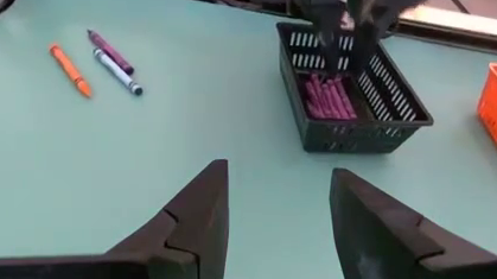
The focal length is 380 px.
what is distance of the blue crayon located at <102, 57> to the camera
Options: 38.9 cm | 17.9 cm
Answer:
38.9 cm
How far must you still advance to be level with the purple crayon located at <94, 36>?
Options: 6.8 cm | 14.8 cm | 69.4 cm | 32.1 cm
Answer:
32.1 cm
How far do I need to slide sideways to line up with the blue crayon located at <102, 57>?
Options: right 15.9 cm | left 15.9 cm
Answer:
left 15.9 cm
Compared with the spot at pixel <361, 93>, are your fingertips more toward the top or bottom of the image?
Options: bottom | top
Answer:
bottom
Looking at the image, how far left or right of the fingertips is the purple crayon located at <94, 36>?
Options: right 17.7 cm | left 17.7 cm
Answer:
left 17.7 cm
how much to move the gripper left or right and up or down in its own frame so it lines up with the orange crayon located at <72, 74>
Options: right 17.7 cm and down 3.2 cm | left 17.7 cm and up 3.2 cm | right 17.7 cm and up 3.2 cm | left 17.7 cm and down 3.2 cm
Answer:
left 17.7 cm and down 3.2 cm
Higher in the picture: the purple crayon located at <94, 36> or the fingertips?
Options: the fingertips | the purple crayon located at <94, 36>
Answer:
the purple crayon located at <94, 36>
